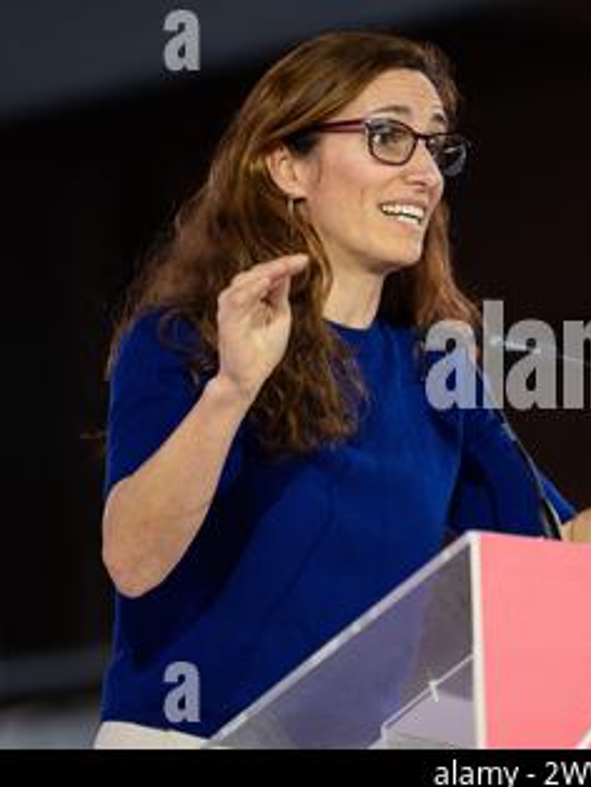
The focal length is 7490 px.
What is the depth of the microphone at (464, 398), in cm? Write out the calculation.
Opposite edges: (444, 320), (548, 537)
Actual span across the line of sight ≈ 23.0 cm
Apparent span = sqrt((548 - 444)^2 + (537 - 320)^2) = 241 px
Depth = focal length * actual span / apparent span = 7490 * 23.0 / 241 = 714.8 cm
